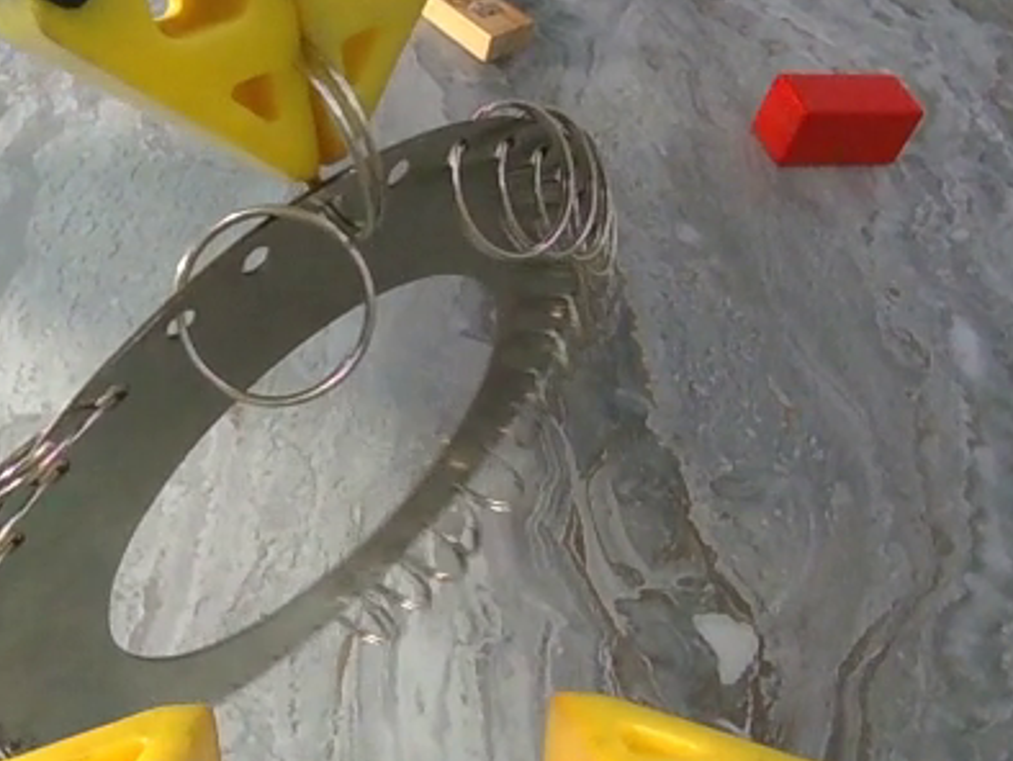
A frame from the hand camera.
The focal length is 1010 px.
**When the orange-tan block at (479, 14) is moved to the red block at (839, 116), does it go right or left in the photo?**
right

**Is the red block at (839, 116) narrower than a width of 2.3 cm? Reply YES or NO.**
NO

